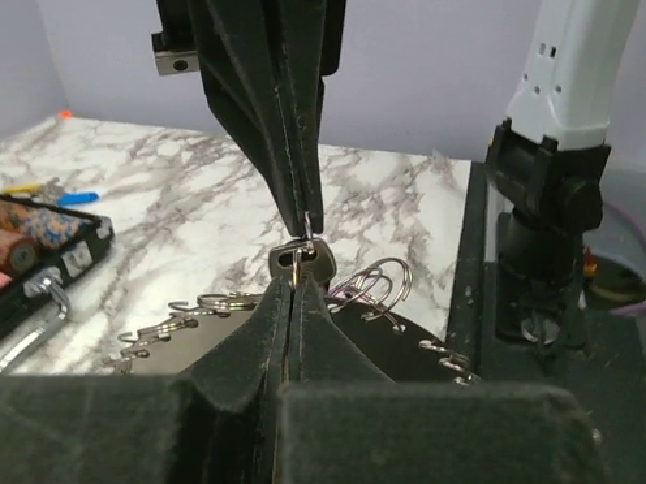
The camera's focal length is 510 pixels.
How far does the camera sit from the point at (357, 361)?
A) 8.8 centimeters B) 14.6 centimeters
A) 8.8 centimeters
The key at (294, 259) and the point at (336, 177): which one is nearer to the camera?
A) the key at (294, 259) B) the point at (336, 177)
A) the key at (294, 259)
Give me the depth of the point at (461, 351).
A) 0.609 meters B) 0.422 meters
B) 0.422 meters
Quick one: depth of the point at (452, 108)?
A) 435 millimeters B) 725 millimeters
B) 725 millimeters
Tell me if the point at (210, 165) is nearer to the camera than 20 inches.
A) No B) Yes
A) No
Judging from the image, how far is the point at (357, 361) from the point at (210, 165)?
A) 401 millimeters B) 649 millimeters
B) 649 millimeters
